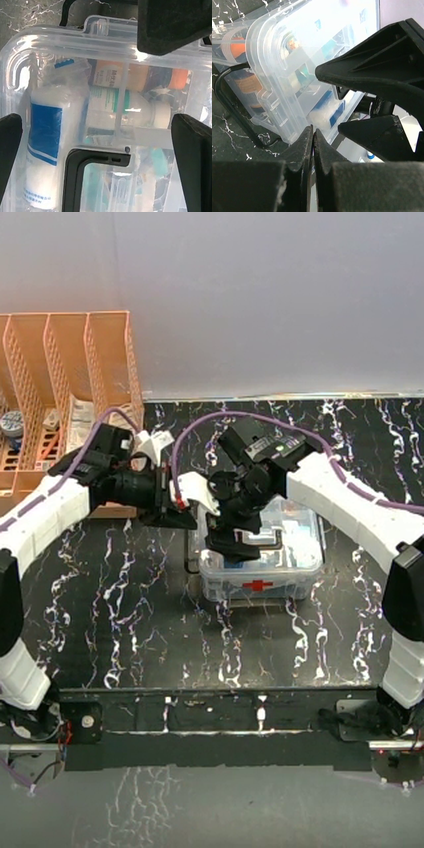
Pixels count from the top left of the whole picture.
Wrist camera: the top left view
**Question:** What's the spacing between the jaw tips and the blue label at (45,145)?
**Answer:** 3.6 cm away.

